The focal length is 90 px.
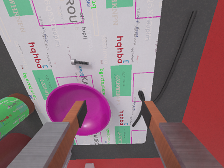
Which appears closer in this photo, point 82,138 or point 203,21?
point 203,21

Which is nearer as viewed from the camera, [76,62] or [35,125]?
[76,62]

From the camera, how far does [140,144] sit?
10.12 inches

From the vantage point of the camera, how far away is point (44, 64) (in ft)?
0.568

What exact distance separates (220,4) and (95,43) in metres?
1.171

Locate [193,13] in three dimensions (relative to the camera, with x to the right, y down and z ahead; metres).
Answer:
(0.121, -0.104, 0.134)

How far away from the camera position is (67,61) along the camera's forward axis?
170mm

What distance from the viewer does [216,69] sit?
900 mm

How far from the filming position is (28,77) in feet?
0.602

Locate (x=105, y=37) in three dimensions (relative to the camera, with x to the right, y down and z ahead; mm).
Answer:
(-11, -78, 154)

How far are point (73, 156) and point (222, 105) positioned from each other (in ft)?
5.285

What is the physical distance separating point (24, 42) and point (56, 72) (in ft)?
0.227

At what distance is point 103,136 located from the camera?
246 millimetres

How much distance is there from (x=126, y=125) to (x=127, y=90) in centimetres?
9.8

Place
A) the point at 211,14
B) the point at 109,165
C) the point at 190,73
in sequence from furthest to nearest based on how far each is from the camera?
the point at 109,165
the point at 190,73
the point at 211,14

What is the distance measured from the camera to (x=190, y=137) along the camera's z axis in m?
0.074

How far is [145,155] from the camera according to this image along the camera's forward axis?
27.5cm
